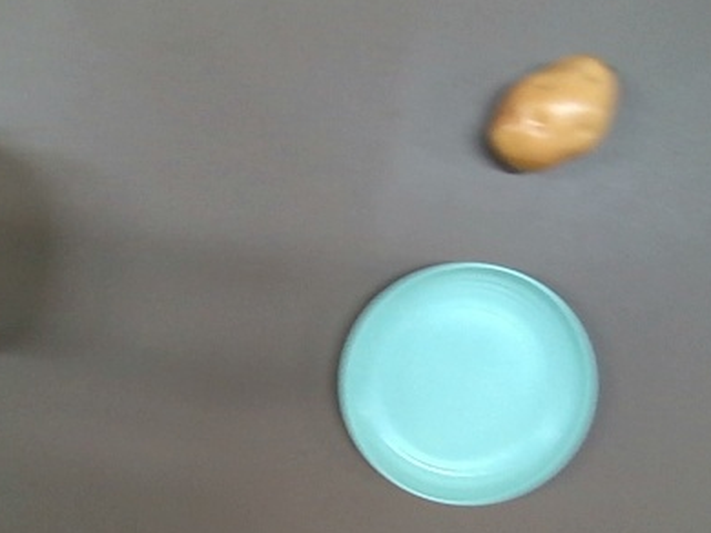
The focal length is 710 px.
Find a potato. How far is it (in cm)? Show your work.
Location: (555, 114)
Endpoints: (489, 147), (618, 82)
Apparent size = √((618 - 489)² + (147 - 82)²) = 144 px
Physical size ≈ 9.6 cm
Distance = focal length · physical size / apparent size = 710 · 9.6 / 144 = 47.3 cm
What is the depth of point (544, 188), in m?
0.54
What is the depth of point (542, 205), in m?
0.54
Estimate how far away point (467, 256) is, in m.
0.56
